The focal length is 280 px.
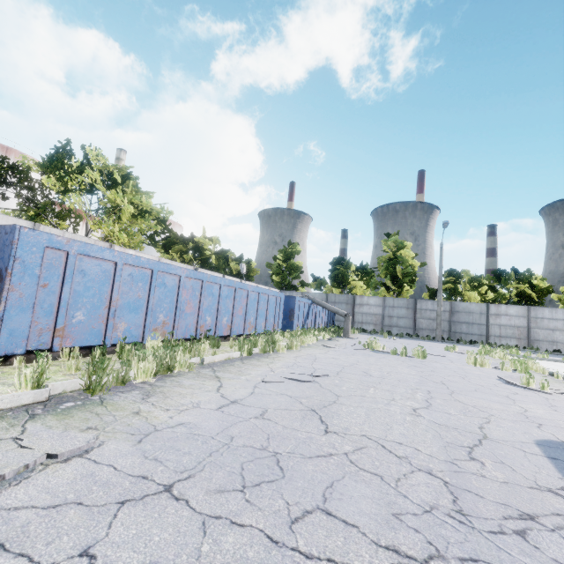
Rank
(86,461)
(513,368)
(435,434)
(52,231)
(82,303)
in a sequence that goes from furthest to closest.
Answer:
(52,231) > (513,368) > (82,303) > (435,434) > (86,461)

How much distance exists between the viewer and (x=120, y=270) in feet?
20.6

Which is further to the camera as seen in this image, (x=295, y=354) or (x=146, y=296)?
(x=295, y=354)

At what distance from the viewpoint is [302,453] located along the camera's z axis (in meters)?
2.70

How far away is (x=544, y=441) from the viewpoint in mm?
3576

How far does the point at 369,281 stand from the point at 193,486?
1378 inches

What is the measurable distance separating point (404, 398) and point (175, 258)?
19.6 metres

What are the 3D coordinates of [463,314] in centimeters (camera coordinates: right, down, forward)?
(1657, 293, 2567)

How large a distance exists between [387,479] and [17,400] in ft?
12.8

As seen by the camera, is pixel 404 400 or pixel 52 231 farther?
pixel 52 231

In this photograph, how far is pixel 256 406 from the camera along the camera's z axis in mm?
3869

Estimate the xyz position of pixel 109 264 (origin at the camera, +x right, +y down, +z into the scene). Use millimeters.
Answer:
(-3718, -371, 6086)

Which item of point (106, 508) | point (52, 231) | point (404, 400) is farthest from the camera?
point (52, 231)

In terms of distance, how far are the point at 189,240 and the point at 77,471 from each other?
22.8 meters

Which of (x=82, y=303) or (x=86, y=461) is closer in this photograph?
(x=86, y=461)

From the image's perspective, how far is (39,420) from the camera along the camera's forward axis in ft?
9.36

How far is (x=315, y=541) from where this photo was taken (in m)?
1.66

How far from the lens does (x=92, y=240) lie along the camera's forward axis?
40.9ft

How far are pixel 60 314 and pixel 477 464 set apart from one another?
21.7ft

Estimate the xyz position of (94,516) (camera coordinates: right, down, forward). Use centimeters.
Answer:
(-112, 141, 169)

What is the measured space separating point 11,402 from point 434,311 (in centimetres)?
2905

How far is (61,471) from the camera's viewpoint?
6.86 feet

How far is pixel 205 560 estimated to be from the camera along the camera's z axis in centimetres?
147
